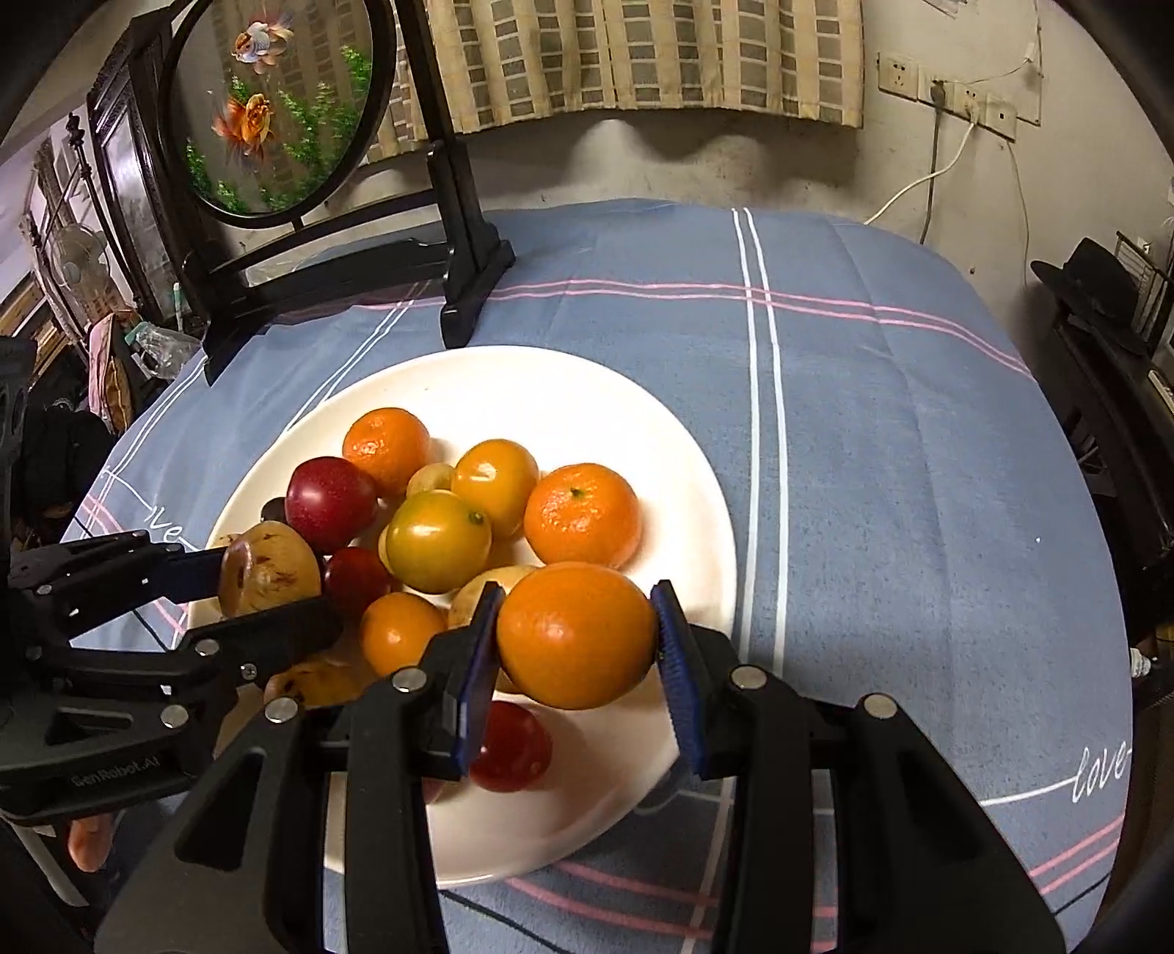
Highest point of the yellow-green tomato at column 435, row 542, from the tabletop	4.9 centimetres
